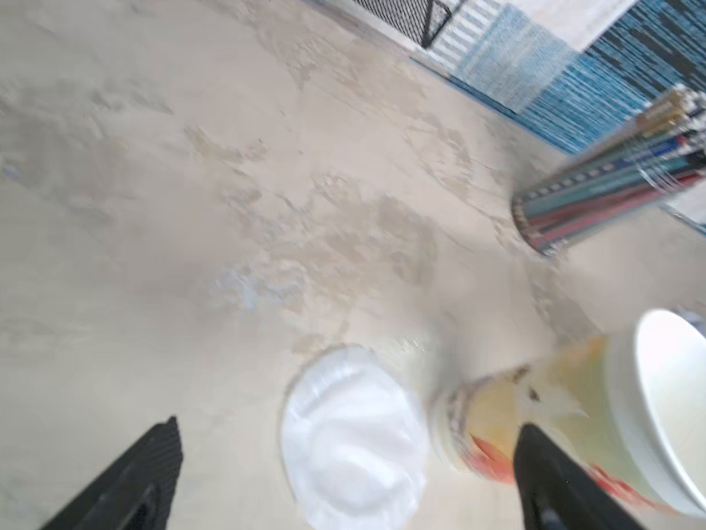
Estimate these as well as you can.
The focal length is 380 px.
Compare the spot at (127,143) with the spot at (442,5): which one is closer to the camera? the spot at (127,143)
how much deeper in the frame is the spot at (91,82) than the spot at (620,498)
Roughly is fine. 0.10 metres
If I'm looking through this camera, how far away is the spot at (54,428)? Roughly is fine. 0.21 metres
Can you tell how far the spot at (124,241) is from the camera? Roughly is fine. 0.25 metres
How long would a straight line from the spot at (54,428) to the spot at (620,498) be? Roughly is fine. 0.28 metres
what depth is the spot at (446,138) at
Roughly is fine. 0.46 metres
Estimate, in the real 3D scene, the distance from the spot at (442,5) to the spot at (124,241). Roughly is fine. 0.40 metres
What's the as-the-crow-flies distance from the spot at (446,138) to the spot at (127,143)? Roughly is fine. 0.34 metres
